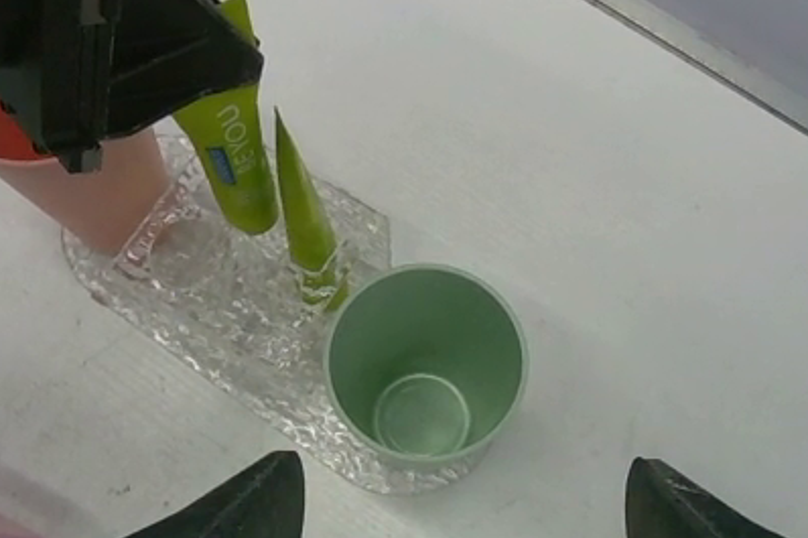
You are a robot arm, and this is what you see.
Measured from the fingertips, the orange cup at column 100, row 206 is three hundred twenty-nine millimetres away.
Measured from the fingertips, the green cup at column 425, row 358 is three hundred millimetres away.
